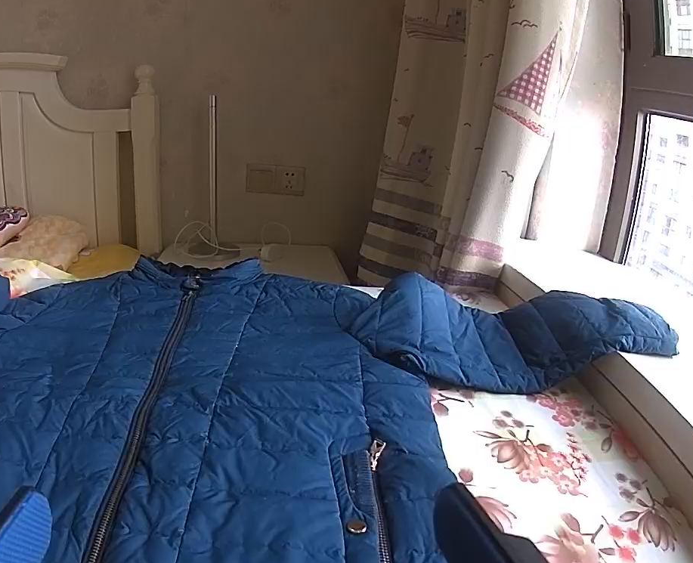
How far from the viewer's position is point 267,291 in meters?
0.679

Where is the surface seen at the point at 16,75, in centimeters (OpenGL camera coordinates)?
(-98.8, 72.8, -112.3)

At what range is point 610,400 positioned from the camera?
20.68 inches

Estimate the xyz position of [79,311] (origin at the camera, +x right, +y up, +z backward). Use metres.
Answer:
(-0.359, -0.032, -0.561)

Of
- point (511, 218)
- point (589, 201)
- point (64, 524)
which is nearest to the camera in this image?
point (64, 524)

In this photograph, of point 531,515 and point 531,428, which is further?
point 531,428

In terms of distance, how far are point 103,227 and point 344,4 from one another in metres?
1.056

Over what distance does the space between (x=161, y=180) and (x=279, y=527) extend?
4.304 ft

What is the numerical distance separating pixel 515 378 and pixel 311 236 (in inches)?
42.03

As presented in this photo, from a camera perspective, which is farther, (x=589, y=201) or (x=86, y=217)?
(x=86, y=217)

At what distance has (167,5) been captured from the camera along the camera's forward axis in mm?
1199

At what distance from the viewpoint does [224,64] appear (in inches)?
51.26

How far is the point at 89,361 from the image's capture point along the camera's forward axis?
0.454m

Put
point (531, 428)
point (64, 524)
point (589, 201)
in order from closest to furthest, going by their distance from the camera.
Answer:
point (64, 524) < point (531, 428) < point (589, 201)

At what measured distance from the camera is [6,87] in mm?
1127

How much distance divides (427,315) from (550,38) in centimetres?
52.8

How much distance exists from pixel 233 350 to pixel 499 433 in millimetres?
308

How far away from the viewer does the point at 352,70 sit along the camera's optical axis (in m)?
1.376

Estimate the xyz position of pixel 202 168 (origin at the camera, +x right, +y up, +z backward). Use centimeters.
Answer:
(-43.2, 36.4, -139.3)

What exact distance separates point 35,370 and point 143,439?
182mm

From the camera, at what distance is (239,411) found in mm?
399

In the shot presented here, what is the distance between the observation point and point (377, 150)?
1.479 m

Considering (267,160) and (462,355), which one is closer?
(462,355)
